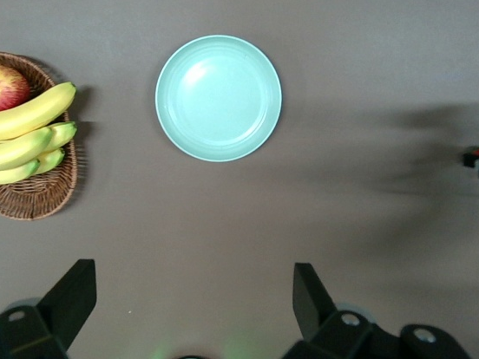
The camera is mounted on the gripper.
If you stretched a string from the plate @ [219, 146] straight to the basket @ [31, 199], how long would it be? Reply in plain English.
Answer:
The distance is about 34 centimeters.
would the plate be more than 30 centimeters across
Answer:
nope
